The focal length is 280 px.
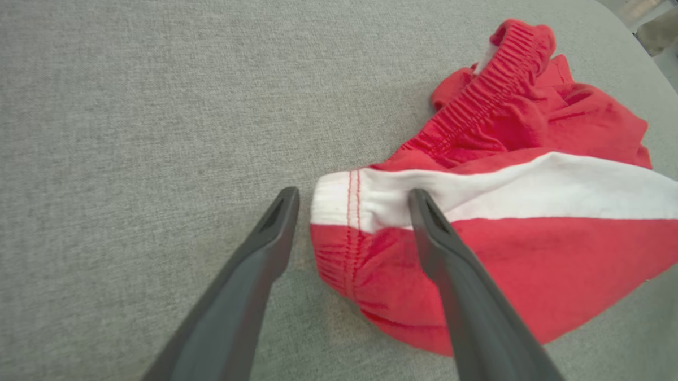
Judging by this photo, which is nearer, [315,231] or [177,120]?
[315,231]

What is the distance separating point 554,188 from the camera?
0.451 ft

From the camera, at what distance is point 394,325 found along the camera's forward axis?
0.11 m

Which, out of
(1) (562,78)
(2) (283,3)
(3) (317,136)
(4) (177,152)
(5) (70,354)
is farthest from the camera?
(1) (562,78)

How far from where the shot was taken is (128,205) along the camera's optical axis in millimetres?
114

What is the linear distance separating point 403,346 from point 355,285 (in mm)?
49

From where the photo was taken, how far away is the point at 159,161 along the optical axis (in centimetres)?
12.3

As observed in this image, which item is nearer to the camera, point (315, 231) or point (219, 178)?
point (315, 231)

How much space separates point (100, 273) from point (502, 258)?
16.7cm

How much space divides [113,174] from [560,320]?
0.22 m

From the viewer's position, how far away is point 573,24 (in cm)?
33.0

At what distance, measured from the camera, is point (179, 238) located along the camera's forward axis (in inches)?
4.57

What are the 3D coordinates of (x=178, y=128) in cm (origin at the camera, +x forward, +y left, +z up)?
(13.1, 7.6, 3.0)

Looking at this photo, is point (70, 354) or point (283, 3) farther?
point (283, 3)

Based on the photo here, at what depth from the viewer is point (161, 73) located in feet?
0.45

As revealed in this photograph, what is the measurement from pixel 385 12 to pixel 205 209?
19.6cm

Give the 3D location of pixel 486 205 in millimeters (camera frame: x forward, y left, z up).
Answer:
(124, -67, -7)

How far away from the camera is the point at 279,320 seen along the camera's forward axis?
118mm

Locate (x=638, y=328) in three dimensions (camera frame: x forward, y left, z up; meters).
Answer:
(0.189, -0.220, -0.103)

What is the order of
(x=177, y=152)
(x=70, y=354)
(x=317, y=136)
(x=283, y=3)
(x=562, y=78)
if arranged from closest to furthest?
1. (x=70, y=354)
2. (x=177, y=152)
3. (x=317, y=136)
4. (x=283, y=3)
5. (x=562, y=78)

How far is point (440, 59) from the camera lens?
0.675 feet

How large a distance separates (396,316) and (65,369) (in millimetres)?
120

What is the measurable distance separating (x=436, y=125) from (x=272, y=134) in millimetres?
87
